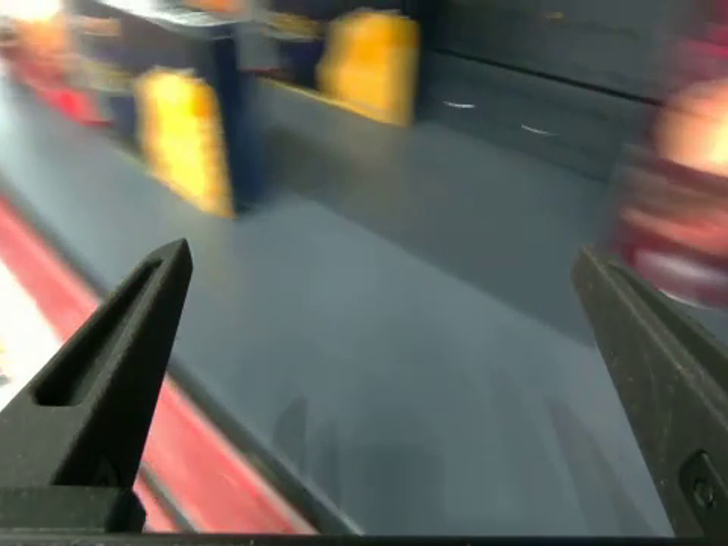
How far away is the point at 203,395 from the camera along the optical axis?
7.46 inches

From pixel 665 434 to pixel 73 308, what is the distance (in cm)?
25.1

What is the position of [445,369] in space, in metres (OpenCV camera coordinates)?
(0.034, 0.040, 0.206)

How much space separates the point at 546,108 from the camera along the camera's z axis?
33.5 cm

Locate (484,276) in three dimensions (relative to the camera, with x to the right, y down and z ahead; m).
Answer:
(0.060, 0.002, 0.249)

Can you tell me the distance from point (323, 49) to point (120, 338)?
355 mm

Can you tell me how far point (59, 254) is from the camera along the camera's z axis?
0.832 ft

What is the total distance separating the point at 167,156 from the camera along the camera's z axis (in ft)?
0.929

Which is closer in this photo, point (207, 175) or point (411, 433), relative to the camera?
point (411, 433)

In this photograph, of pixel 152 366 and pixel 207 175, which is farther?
pixel 207 175

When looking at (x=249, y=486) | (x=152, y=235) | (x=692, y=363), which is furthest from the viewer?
(x=152, y=235)

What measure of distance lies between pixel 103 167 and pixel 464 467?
0.950ft

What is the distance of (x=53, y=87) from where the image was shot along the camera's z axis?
14.79 inches

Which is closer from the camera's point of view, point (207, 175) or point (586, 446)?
point (586, 446)

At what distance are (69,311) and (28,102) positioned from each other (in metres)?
0.266

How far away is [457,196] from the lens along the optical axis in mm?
304

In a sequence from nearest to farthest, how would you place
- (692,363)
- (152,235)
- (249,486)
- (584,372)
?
(692,363) → (249,486) → (584,372) → (152,235)

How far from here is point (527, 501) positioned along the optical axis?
169 millimetres

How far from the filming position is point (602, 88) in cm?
31.2

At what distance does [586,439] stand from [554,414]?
0.014 m

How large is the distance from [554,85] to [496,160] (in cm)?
5.9

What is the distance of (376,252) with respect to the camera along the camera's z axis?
25.7 cm

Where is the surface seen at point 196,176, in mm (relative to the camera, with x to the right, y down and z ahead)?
(-91, -53, 267)
